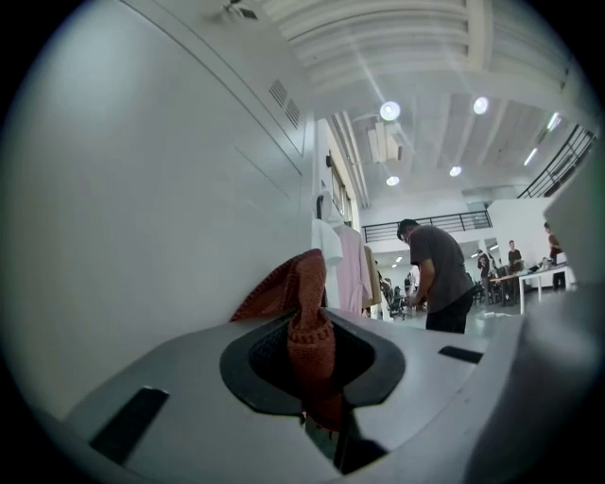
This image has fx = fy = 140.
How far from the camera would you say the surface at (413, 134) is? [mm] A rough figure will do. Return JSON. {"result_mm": 3065}
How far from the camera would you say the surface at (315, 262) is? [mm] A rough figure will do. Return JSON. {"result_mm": 98}
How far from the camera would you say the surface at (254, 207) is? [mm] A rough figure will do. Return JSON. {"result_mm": 93}
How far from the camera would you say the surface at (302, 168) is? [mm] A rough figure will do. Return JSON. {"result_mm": 173}
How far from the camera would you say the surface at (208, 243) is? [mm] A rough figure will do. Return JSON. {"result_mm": 62}
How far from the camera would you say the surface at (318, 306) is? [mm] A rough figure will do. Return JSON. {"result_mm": 86}
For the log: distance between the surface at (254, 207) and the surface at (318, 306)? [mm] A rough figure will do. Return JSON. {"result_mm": 78}
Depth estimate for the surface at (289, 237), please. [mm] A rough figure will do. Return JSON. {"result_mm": 127}
